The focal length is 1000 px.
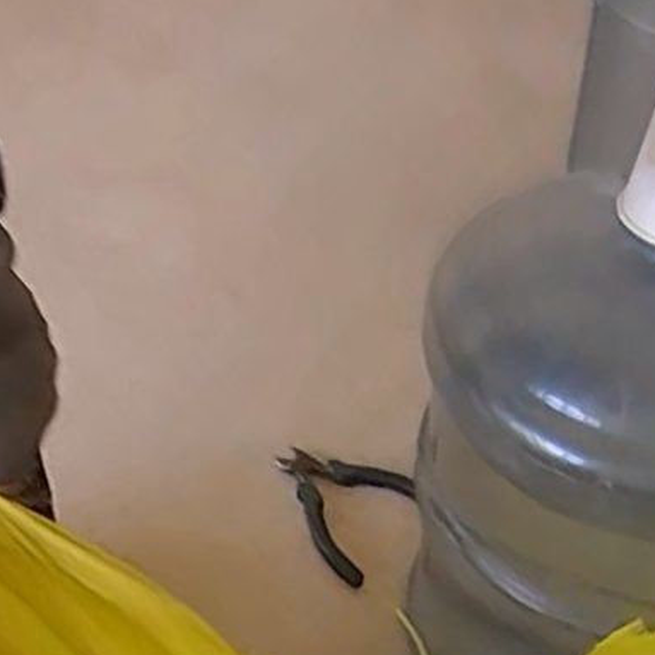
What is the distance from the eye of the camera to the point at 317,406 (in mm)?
938

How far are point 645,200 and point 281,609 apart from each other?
491 mm

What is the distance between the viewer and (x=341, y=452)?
2.920ft

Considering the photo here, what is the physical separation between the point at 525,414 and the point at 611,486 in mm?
53

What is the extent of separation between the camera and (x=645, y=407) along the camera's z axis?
1.527ft

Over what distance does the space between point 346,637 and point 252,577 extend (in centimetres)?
9.7

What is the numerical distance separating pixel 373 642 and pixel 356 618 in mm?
24

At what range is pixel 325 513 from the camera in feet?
2.788

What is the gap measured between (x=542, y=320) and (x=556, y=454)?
69 mm

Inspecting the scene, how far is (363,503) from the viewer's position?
2.818 ft

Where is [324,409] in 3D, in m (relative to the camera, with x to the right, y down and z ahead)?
(-0.002, 0.077, 0.935)

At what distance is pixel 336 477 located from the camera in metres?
0.880

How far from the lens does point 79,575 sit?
1.537ft

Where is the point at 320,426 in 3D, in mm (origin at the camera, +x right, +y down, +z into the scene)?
(-5, 91, 916)

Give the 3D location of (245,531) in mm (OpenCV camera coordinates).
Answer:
(-69, 175, 865)

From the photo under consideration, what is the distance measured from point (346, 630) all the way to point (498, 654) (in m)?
0.171

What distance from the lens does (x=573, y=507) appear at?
47.9 cm

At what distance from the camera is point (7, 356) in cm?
43.9
